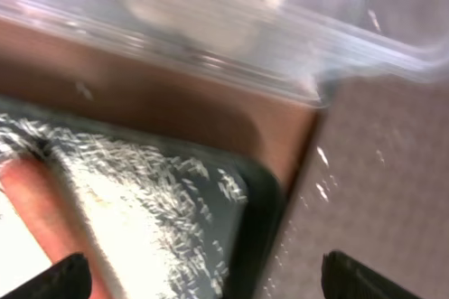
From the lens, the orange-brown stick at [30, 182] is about 15.9 cm away.
